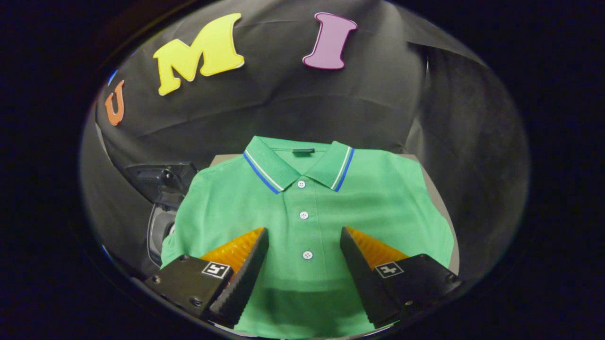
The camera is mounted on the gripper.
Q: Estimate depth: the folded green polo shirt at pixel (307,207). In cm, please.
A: 14.5 cm.
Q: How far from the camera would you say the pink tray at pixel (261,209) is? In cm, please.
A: Not in view.
